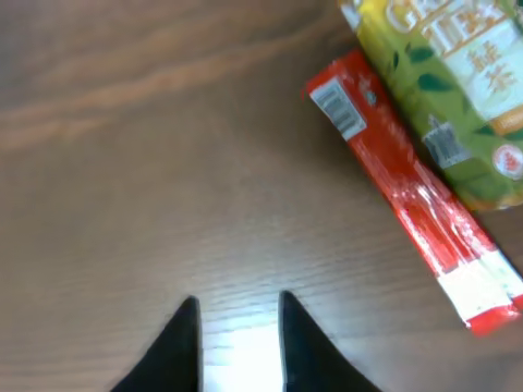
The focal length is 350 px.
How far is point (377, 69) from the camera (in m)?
0.19
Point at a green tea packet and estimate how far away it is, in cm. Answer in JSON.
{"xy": [475, 98], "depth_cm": 14.9}
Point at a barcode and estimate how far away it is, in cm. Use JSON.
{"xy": [332, 103], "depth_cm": 19.3}
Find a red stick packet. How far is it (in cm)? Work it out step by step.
Position in the image: (409, 186)
Edge pixels: (325, 68), (508, 321)
Span in pixels = √((508 - 325)² + (321 - 68)²) = 312 px
Actual span ≈ 15.9 cm
Depth = focal length · actual span / span in pixels = 350 · 15.9 / 312 = 17.8 cm
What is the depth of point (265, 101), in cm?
20.9
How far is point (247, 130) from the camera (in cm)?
21.1
